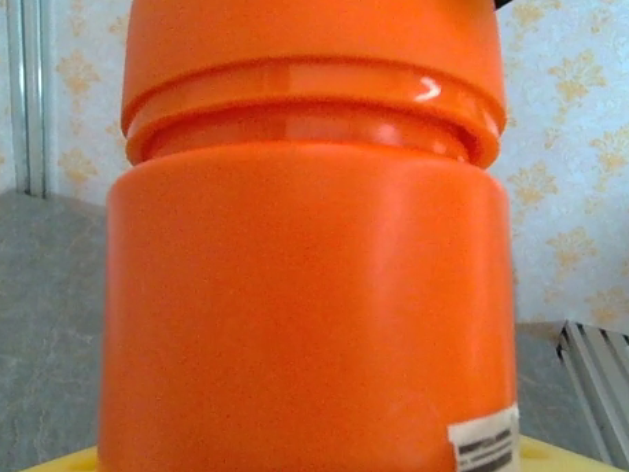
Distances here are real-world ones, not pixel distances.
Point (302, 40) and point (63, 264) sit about 58.4 cm from each other.
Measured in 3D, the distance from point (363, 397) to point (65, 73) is 73.9 cm.
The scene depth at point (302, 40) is 5.2 cm.
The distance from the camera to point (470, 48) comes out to 5.9 cm.
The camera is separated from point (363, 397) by 4.8 cm.
